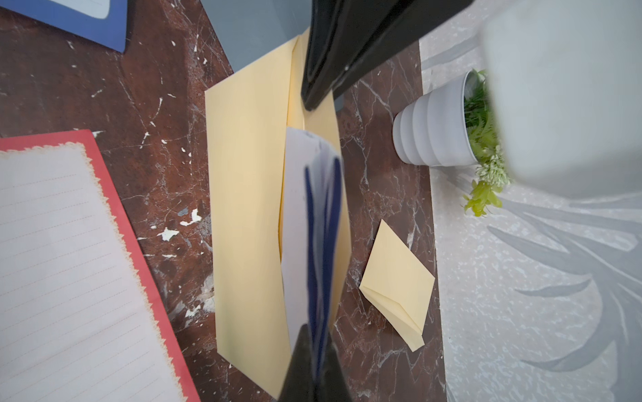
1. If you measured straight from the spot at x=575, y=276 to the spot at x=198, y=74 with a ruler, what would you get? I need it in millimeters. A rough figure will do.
around 601 mm
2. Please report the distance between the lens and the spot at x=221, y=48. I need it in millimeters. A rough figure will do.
around 219 mm
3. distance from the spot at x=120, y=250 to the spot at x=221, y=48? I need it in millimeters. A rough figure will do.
around 187 mm
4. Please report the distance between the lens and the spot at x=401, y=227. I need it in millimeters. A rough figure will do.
around 418 mm
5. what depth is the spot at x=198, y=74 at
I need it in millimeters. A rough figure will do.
around 204 mm
